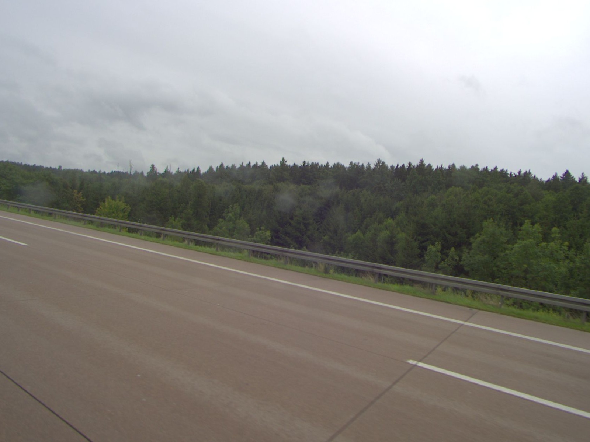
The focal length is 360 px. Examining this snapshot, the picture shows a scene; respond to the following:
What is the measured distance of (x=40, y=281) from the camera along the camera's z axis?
676 centimetres

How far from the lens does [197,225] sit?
225 ft

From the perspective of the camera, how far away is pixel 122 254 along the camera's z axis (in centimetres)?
1214

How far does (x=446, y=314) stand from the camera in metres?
8.75

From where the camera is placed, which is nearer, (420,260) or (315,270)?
(315,270)

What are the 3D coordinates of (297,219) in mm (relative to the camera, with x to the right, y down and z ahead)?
(413, -175, 54509)

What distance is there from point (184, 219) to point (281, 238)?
21.0 m

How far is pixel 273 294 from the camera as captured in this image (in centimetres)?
842

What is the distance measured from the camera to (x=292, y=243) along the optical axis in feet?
174

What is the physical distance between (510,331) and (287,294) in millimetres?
4999

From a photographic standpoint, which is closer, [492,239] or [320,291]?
[320,291]

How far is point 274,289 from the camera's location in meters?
9.23

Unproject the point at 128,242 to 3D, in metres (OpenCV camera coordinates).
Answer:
(-7.51, 0.95, 16.87)

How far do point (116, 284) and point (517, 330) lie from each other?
8.54m

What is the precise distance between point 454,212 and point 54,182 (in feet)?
266

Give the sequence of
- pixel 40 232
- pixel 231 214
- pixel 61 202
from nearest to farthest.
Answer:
pixel 40 232, pixel 231 214, pixel 61 202

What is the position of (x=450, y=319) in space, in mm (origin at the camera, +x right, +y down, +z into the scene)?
(3563, 2164, 8119)

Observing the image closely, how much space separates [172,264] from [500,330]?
9043 millimetres

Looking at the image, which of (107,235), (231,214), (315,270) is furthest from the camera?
(231,214)

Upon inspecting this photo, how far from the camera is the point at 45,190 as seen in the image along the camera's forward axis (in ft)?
257

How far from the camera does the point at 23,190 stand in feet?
265

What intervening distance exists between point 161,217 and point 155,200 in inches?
146

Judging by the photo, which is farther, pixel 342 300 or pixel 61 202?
pixel 61 202
